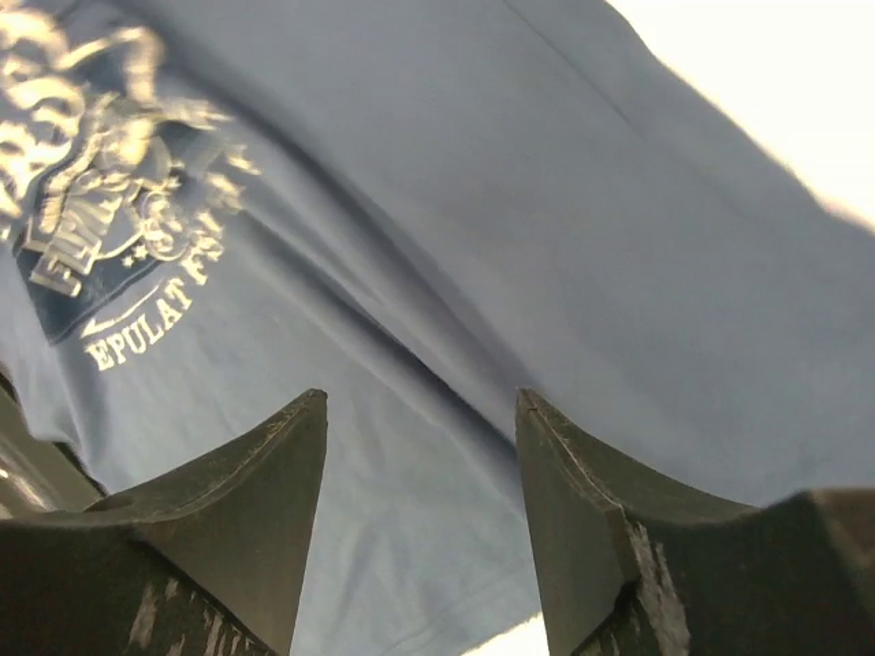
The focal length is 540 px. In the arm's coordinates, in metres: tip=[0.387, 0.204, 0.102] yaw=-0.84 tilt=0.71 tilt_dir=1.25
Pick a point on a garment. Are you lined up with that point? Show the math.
Garment: at (414, 208)
Where the gripper would land if lowered straight down: (505, 328)
Error right in the picture ~ -0.039 m
Error up in the picture ~ 0.048 m
Picture right, in the arm's axes = (cos(yaw), sin(yaw)) = (cos(-0.84), sin(-0.84)) = (0.667, -0.745)
Picture up, in the arm's axes = (-sin(yaw), cos(yaw)) = (0.745, 0.667)
Move = error right * picture right + error up * picture up = -0.039 * (0.667, -0.745) + 0.048 * (0.745, 0.667) = (0.010, 0.061) m
New position = tip + move = (0.387, 0.204) + (0.010, 0.061) = (0.397, 0.265) m
Length of the move = sqrt(0.010**2 + 0.061**2) = 0.062 m
Lined up (within 0.02 m)? 0.062 >= 0.02, so no
